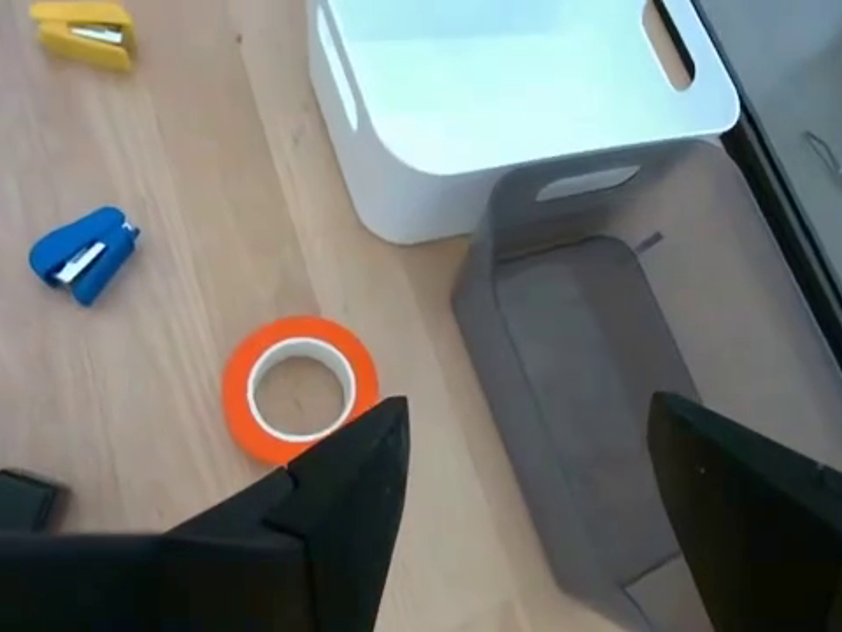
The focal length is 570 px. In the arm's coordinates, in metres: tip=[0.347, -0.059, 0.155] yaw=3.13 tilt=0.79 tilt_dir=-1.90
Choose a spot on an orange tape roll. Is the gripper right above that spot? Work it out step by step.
Orange tape roll: pixel (304, 336)
Where the gripper would land: (388, 488)
Error right in the image ≈ -0.043 m
Error up in the image ≈ 0.057 m
Image right, in the arm's axes = (cos(yaw), sin(yaw)) = (cos(3.13), sin(3.13)) = (-1.000, 0.012)
Image up, in the arm's axes = (-sin(yaw), cos(yaw)) = (-0.012, -1.000)
Move = error right × image right + error up × image up = -0.043 × (-1.000, 0.012) + 0.057 × (-0.012, -1.000) = (0.042, -0.058) m
New position = tip + move = (0.347, -0.059) + (0.042, -0.058) = (0.389, -0.117) m
Length of the move = √(0.042² + (-0.058)²) = 0.072 m
Lined up (within 0.02 m)? 0.072 ≥ 0.02, so no
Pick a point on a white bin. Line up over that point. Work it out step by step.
White bin: pixel (472, 88)
Where the gripper would land: (388, 488)
Error right in the image ≈ 0.036 m
Error up in the image ≈ 0.226 m
Image right, in the arm's axes = (cos(yaw), sin(yaw)) = (cos(3.13), sin(3.13)) = (-1.000, 0.012)
Image up, in the arm's axes = (-sin(yaw), cos(yaw)) = (-0.012, -1.000)
Move = error right × image right + error up × image up = 0.036 × (-1.000, 0.012) + 0.226 × (-0.012, -1.000) = (-0.039, -0.226) m
New position = tip + move = (0.347, -0.059) + (-0.039, -0.226) = (0.308, -0.285) m
Length of the move = √((-0.039)² + (-0.226)²) = 0.229 m
Lined up already (within 0.02 m)? 0.229 ≥ 0.02, so no
